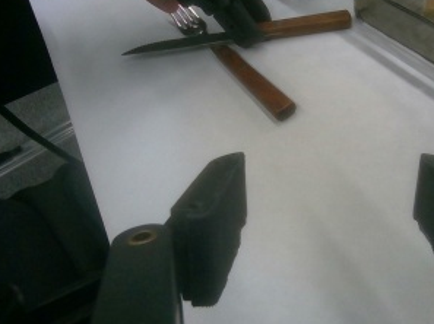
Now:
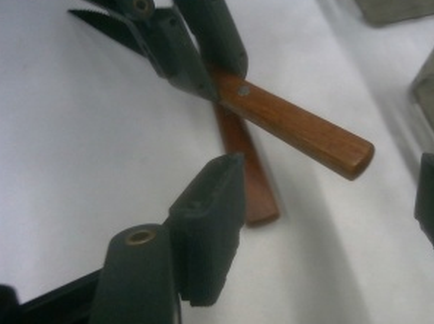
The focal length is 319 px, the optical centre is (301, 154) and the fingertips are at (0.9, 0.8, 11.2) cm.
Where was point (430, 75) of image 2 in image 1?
[364, 4]
